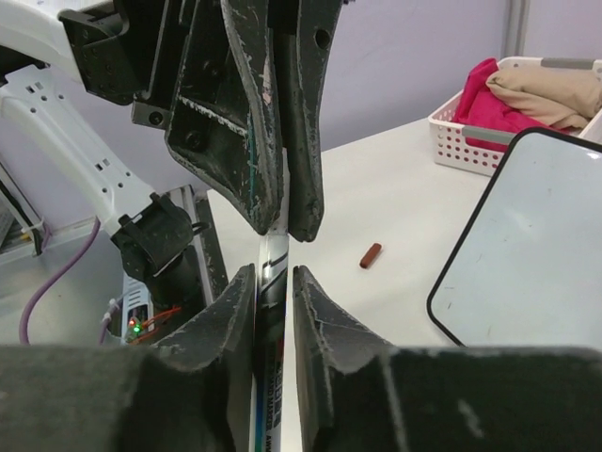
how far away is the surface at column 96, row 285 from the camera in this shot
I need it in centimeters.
61.3 centimeters.
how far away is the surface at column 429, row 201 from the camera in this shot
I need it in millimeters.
624 millimeters.
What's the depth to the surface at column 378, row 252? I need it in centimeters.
55.5 centimeters.
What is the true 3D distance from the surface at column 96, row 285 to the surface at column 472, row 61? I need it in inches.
33.2 inches.
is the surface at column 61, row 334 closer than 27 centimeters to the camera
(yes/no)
No.
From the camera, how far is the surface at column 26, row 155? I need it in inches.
26.7 inches.
